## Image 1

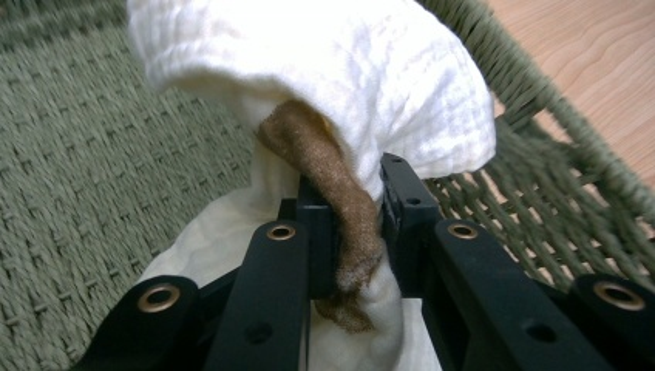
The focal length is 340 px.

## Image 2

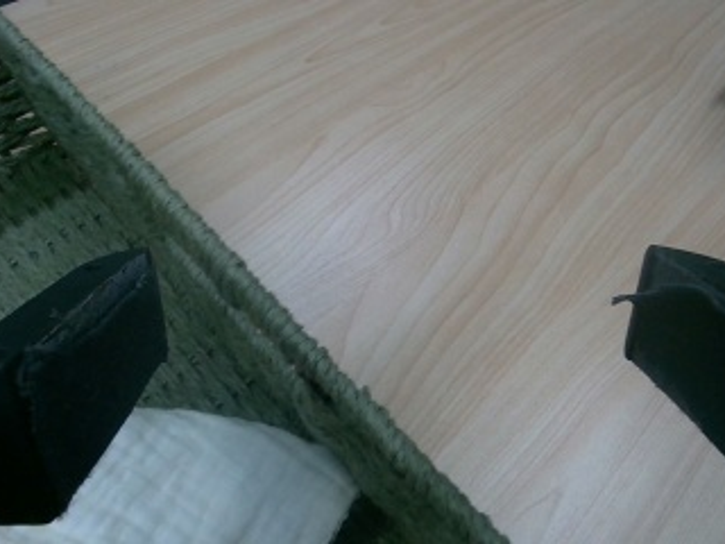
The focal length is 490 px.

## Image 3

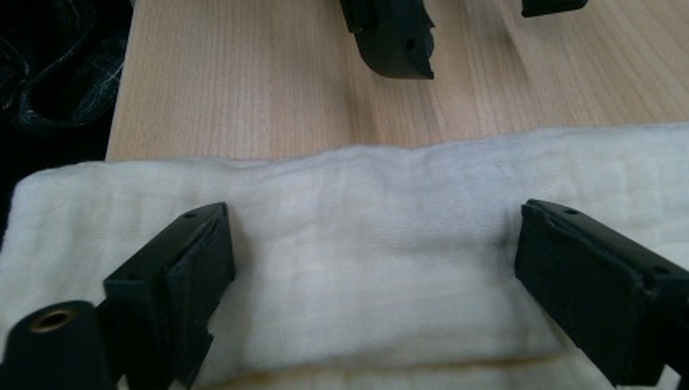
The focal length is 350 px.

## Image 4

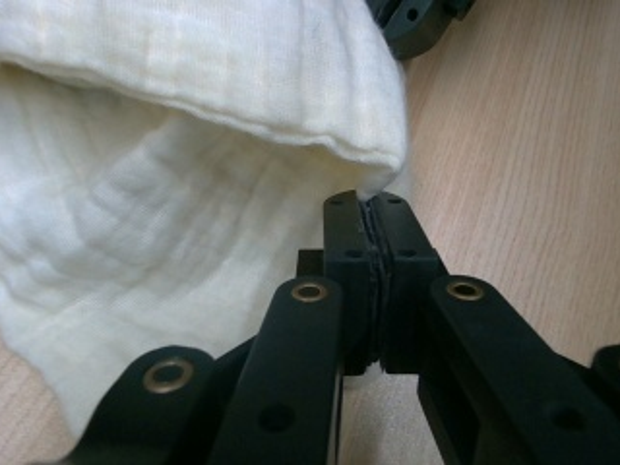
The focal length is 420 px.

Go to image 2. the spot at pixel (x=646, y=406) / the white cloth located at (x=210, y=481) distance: 20.8 cm
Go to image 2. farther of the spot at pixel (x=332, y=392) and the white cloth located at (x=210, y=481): The white cloth located at (x=210, y=481)
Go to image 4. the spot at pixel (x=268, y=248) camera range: 10.0 cm
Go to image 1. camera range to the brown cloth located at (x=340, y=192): 8.5 cm
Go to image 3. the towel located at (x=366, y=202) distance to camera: 8.8 cm
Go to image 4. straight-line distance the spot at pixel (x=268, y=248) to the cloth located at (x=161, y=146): 3.3 cm
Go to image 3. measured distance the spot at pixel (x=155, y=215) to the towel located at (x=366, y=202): 5.4 cm
